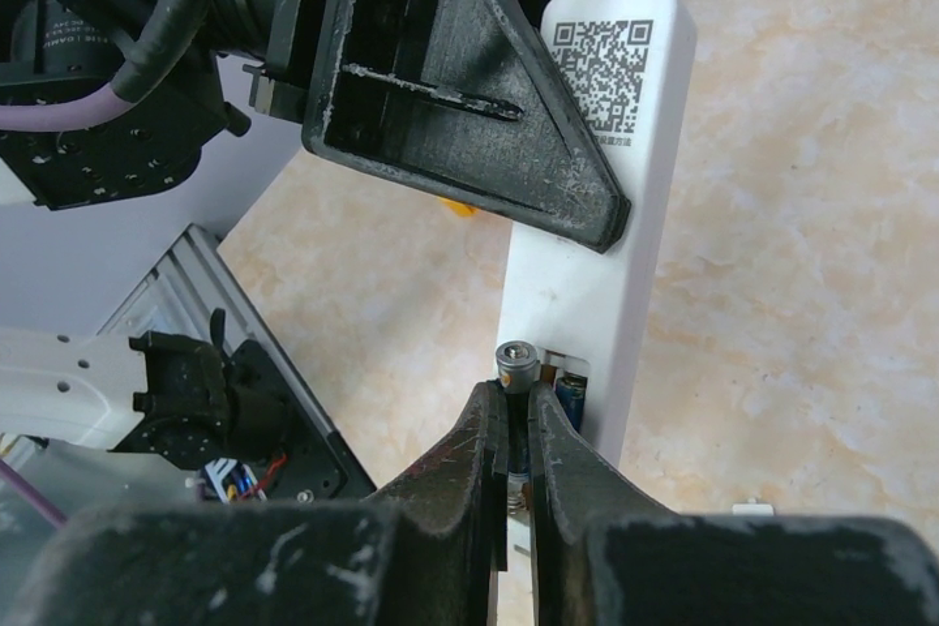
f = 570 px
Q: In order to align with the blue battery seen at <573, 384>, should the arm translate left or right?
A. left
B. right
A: B
